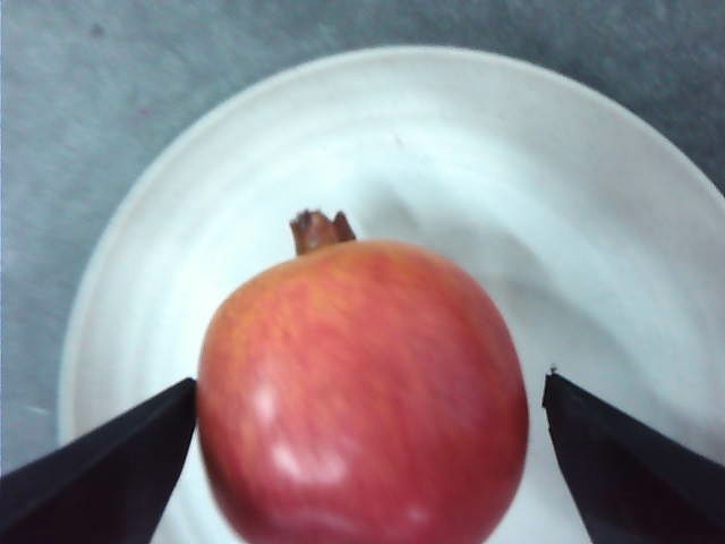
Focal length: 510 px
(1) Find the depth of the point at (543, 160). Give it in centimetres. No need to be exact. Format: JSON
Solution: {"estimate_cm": 16}
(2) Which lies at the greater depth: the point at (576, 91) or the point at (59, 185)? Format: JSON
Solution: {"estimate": "point at (59, 185)"}
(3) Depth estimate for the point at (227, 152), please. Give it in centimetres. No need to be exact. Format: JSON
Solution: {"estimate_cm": 16}
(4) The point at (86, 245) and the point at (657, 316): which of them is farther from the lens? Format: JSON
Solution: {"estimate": "point at (86, 245)"}
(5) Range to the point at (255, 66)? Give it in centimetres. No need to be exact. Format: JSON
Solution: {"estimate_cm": 18}
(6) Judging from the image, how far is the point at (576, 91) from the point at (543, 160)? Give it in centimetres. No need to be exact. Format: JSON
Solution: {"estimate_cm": 2}
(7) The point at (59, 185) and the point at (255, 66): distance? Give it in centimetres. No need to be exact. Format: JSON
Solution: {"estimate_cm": 9}
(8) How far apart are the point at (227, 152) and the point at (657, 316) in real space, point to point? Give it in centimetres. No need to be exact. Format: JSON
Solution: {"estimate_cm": 14}
